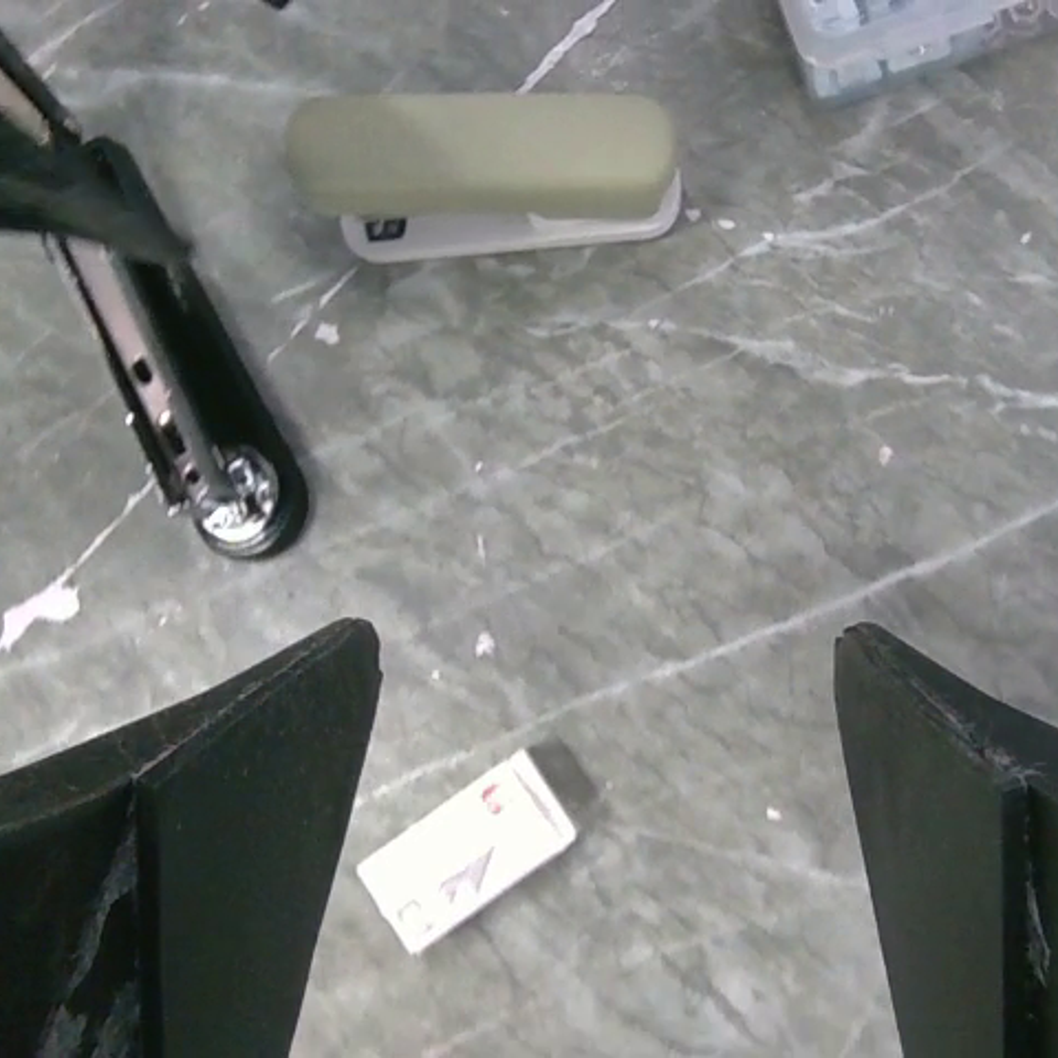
What's the range from the camera to the box @ column 847, row 56 in cm? That's 27.6 cm.
What's the range from the camera to the stapler @ column 446, row 175 in cm? That's 25.4 cm.
Okay, and how long is the stapler @ column 446, row 175 in cm? close to 10.3 cm
From the stapler @ column 446, row 175, how far is the box @ column 847, row 56 in cm? Straight line: 12.2 cm.
